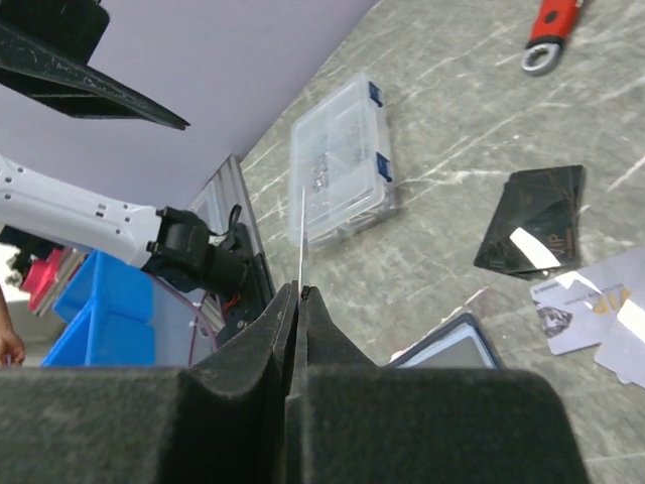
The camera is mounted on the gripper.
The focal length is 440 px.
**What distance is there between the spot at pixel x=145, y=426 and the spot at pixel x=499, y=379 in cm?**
2.6 cm

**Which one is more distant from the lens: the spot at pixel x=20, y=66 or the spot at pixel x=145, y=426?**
The spot at pixel x=20, y=66

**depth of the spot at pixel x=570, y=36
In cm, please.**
40.4 cm

